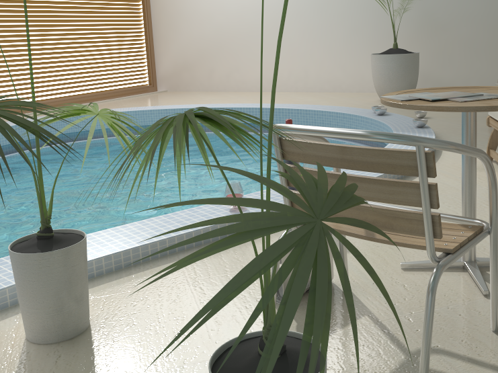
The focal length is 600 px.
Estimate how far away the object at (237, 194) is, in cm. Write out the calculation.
Edge pixels: (232, 180), (236, 209)
Real size: about 15.7 cm
Size in the image = sqrt((236 - 232)^2 + (209 - 180)^2) = 29 px
Distance = focal length * real size / size in the image = 600 * 15.7 / 29 = 324.8 cm
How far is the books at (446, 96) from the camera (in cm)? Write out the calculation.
Edge pixels: (411, 96), (483, 93)
Real size: about 27.9 cm
Size in the image = sqrt((483 - 411)^2 + (96 - 93)^2) = 72 px
Distance = focal length * real size / size in the image = 600 * 27.9 / 72 = 232.5 cm
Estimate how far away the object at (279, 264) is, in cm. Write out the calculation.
Edge pixels: (295, 227), (276, 307)
Real size: about 31.6 cm
Size in the image = sqrt((295 - 276)^2 + (307 - 227)^2) = 82 px
Distance = focal length * real size / size in the image = 600 * 31.6 / 82 = 231.2 cm
